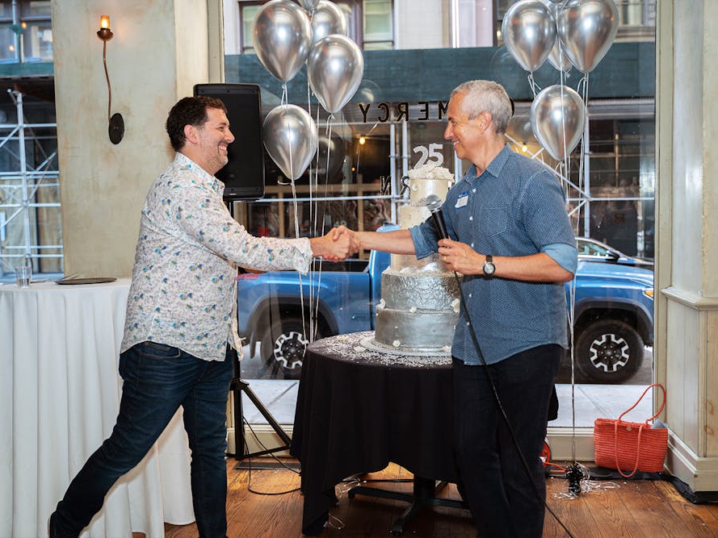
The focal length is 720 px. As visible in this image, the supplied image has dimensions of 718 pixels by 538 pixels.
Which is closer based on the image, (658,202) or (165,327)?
(165,327)

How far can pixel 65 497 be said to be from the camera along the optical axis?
238cm

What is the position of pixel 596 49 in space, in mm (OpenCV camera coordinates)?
(1085, -1004, 3318)

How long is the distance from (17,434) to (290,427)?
177 cm

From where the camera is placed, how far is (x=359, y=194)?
4.03 metres

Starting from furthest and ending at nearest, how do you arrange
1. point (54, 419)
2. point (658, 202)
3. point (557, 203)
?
point (658, 202) → point (54, 419) → point (557, 203)

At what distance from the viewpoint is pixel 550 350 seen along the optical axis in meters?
2.15

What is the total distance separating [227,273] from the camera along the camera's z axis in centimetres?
234

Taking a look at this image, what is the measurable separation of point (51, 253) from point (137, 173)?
1236 millimetres

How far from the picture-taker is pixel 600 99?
3.89m

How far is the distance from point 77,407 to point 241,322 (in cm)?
165

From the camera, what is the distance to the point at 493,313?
85.5 inches

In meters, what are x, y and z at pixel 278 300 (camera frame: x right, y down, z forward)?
(-0.46, 0.18, 4.14)

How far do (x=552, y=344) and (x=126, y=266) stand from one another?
2.35 metres

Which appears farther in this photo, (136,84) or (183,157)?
(136,84)

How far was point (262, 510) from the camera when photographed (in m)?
3.26

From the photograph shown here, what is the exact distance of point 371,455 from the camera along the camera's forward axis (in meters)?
2.84

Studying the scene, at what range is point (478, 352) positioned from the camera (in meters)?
2.17

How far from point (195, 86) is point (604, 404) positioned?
2721 mm

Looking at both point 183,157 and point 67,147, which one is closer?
point 183,157

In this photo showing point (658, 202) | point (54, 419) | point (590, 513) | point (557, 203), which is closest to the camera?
point (557, 203)

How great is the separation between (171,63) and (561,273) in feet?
7.83

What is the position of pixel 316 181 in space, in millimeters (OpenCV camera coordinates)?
(-241, -495, 4064)
